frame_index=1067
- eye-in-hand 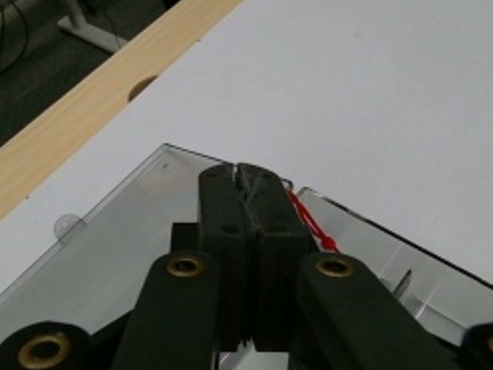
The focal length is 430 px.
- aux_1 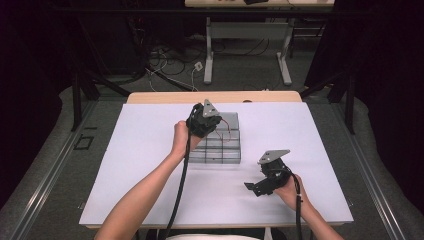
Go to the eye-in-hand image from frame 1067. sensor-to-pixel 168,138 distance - 0.325 m
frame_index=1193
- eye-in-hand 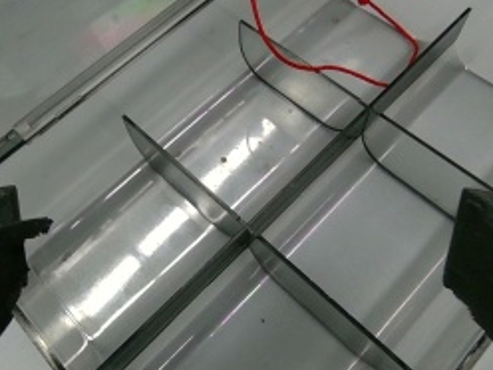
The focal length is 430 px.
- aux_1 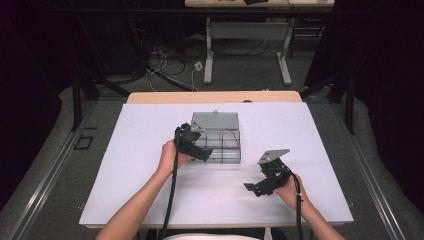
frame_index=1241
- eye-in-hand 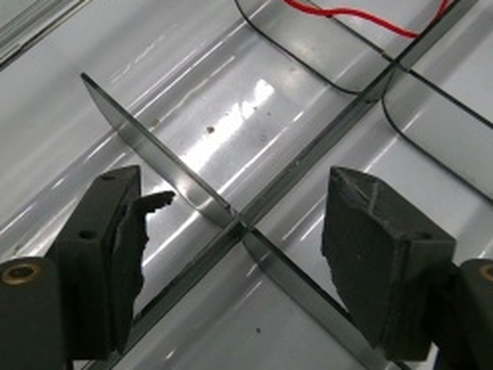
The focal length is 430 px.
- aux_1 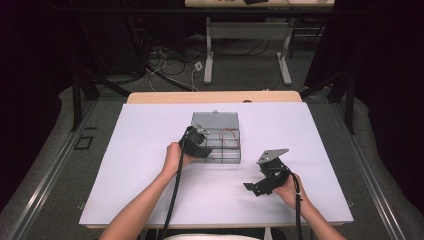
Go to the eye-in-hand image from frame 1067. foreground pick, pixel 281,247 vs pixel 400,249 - pixel 281,247
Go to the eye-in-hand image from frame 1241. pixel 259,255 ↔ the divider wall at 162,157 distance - 0.036 m
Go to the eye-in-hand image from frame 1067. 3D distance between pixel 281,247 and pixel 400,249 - 0.180 m
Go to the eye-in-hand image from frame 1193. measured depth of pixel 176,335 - 0.139 m
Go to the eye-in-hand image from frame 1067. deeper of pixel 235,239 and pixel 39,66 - pixel 39,66
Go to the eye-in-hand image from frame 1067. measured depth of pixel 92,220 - 0.287 m
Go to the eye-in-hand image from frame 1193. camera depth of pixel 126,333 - 0.139 m
